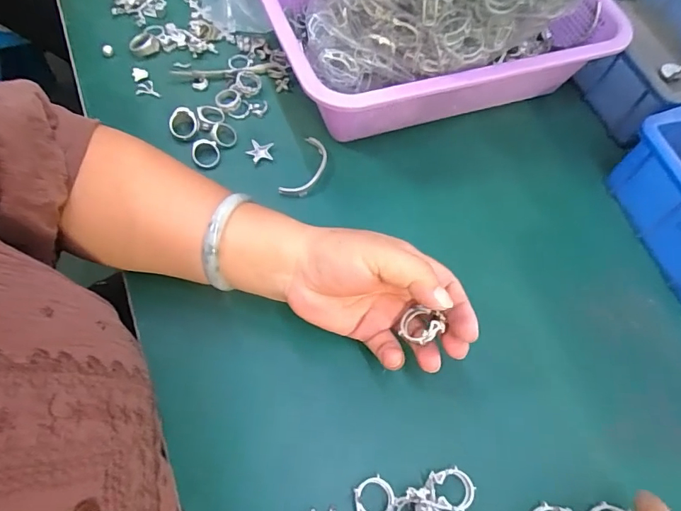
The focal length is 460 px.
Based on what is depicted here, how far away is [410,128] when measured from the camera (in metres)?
0.441

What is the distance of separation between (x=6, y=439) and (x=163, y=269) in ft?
0.502

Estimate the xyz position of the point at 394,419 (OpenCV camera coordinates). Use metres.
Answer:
(0.038, 0.114, 0.316)

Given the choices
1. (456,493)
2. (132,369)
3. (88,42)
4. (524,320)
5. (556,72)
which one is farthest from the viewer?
(88,42)

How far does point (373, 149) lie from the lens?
0.433m

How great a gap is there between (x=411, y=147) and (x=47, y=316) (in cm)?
32.8

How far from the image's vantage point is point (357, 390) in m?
0.323

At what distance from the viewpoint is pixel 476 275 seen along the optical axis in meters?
0.377

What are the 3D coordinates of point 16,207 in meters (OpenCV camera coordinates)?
(-0.184, -0.028, 0.257)

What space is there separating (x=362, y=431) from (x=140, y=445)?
0.143m

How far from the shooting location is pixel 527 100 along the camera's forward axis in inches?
18.46

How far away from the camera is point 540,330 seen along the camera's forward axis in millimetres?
354

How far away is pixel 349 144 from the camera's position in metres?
0.428

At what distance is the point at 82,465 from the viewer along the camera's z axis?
0.201 m

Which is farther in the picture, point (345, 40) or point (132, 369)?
point (345, 40)

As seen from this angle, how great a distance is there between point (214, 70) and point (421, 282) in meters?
0.319

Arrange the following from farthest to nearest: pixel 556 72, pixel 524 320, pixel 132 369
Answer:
pixel 556 72 → pixel 524 320 → pixel 132 369

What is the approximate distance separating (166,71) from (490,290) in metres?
0.363

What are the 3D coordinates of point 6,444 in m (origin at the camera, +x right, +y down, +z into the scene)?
(-0.135, 0.076, 0.181)

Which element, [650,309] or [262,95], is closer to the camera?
[650,309]

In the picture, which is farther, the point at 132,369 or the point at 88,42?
the point at 88,42

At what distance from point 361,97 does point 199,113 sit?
0.156m

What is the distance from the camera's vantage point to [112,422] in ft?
0.732
